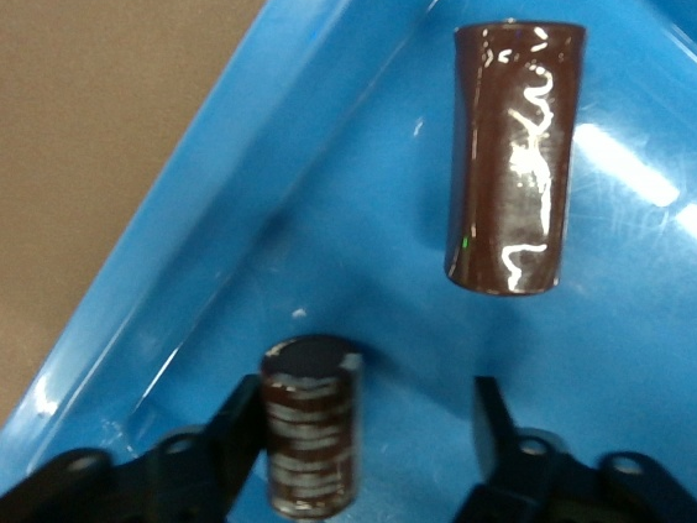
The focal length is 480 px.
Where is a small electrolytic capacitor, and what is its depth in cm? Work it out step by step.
Pixel: (312, 424)
Opposite edges: (267, 427), (359, 427)
Apparent span = 359 − 267 = 92 px
Real span ≈ 2.7 cm
Depth = focal length × real span / apparent span = 480 × 2.7 / 92 = 14.1 cm
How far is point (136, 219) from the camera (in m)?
0.12
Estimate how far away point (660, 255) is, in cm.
13.7
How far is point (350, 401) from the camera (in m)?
0.14
